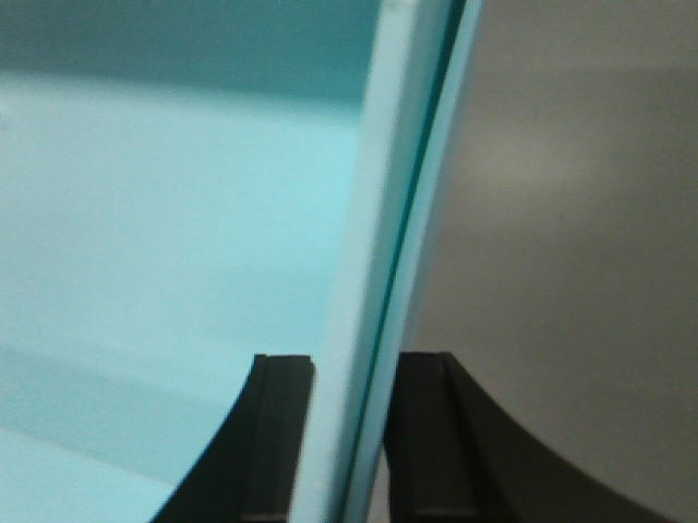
the spot at (87, 332) z distance from camera	22.3 cm
camera depth of the spot at (221, 58)	20.5 cm
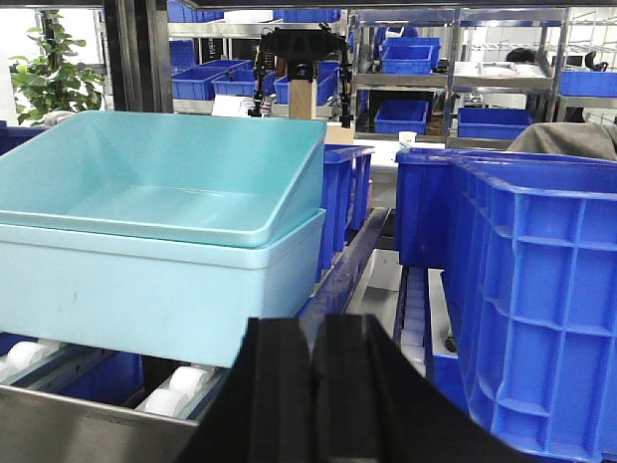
the spot at (585, 214) z distance from camera	28.9 cm
camera depth of the spot at (264, 443)	7.8 cm
